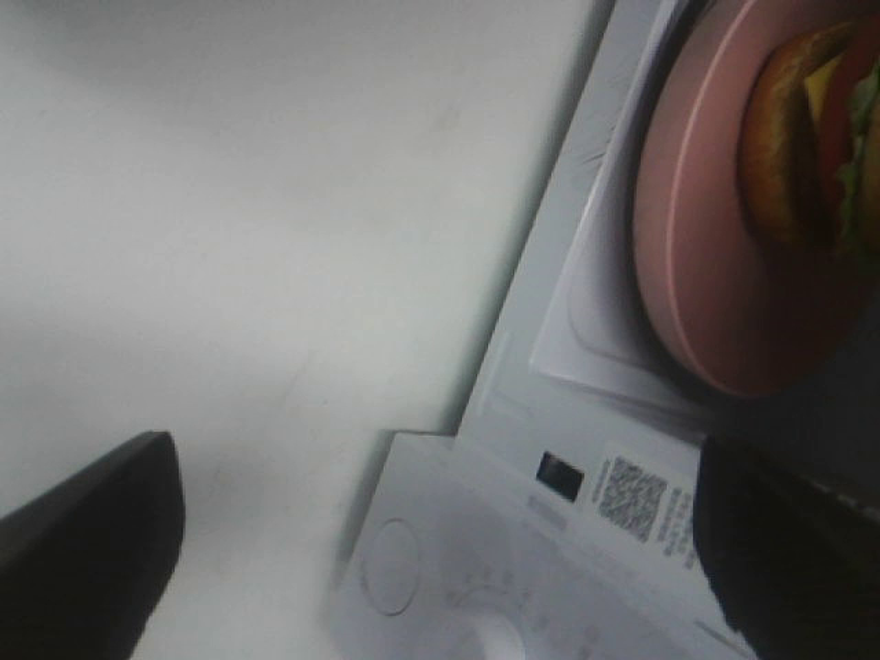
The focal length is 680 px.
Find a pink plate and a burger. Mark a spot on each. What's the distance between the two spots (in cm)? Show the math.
Pink plate: at (750, 312), depth ≈ 35.5 cm
Burger: at (807, 165), depth ≈ 30.9 cm
Offset across the image ≈ 6.6 cm
Depth offset = 35.5 - 30.9 = 4.6 cm
Total distance = √(offset across the image² + depth offset²) = √(6.6² + 4.6²) = 8.0 cm
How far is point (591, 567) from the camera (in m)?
0.22
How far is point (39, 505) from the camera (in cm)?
8.9
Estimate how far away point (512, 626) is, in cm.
22.7
